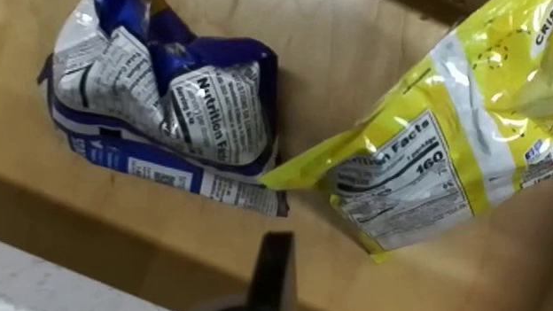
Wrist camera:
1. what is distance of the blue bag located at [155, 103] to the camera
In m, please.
0.253
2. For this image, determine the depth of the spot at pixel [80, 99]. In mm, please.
276
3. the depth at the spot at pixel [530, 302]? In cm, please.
34.4
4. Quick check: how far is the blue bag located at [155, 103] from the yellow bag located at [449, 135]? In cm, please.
11.1
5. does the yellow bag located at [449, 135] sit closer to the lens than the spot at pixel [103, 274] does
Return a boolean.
true
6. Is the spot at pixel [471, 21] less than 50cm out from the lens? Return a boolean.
true
